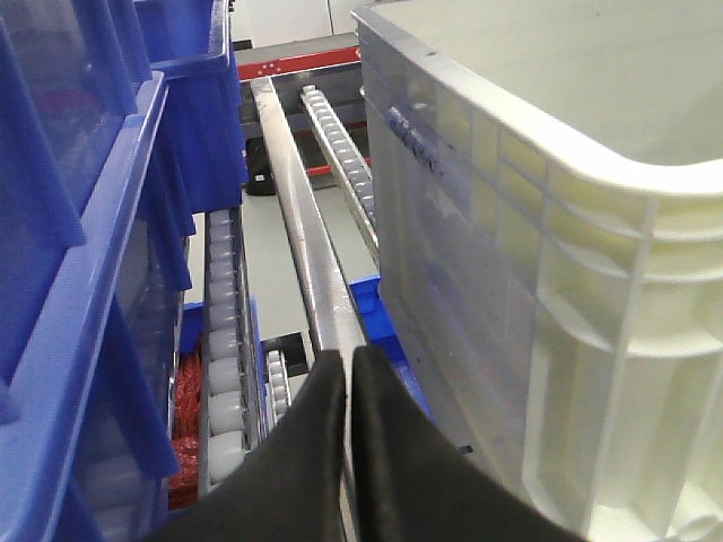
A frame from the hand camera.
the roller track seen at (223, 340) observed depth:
0.458 metres
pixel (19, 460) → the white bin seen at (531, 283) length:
0.166 metres
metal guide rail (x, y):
(299, 216)
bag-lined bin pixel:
not found
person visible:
no
